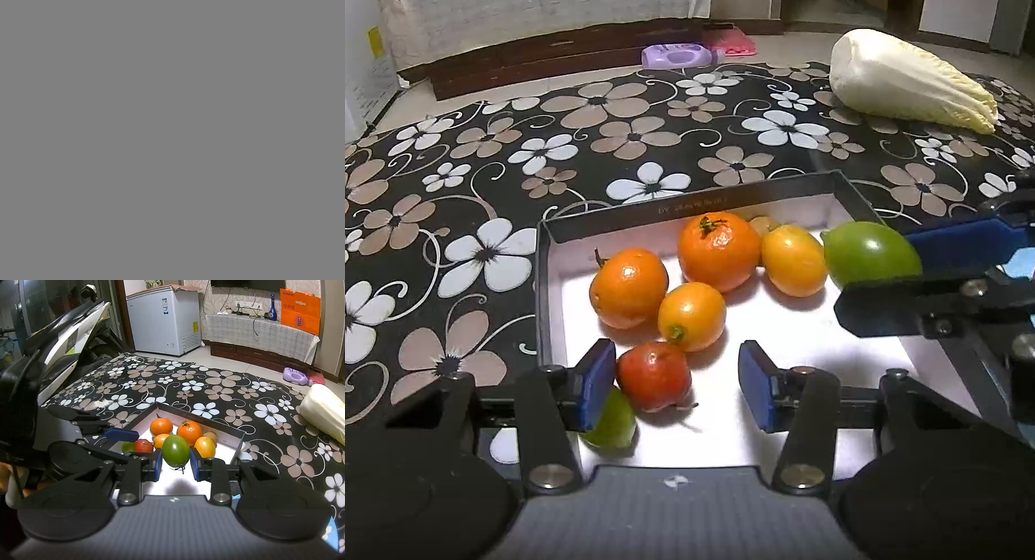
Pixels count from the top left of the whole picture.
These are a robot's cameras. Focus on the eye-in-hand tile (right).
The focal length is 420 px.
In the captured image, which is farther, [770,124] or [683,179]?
[770,124]

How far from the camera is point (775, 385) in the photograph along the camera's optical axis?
0.368ft

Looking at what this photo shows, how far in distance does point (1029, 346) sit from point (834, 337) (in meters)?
0.14

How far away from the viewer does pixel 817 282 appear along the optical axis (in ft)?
0.68

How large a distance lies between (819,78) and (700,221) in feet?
1.13

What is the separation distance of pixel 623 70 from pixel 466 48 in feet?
2.15

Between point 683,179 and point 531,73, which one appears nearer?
point 683,179

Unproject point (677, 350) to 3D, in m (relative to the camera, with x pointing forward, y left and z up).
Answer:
(0.176, 0.005, -0.029)

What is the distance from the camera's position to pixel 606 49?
148.1 cm

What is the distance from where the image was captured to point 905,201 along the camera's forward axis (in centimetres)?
29.1

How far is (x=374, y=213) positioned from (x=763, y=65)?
17.48 inches

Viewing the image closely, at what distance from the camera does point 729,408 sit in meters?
0.18

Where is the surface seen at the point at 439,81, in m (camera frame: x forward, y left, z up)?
(1.393, 1.034, 0.808)

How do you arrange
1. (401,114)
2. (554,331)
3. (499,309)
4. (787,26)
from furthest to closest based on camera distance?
(787,26) → (401,114) → (499,309) → (554,331)

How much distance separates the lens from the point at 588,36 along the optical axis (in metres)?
1.42

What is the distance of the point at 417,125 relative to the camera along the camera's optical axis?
0.37 metres

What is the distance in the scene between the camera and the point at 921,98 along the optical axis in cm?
34.1
